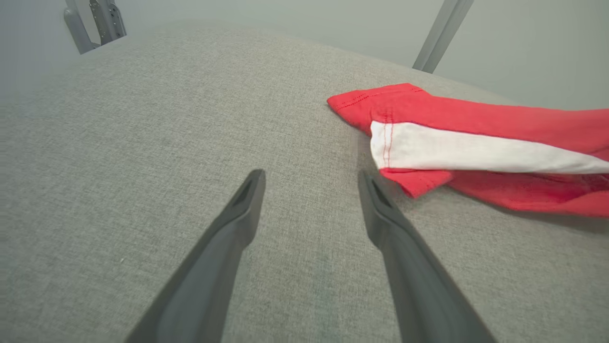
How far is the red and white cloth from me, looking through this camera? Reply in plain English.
About 162 millimeters from the camera.
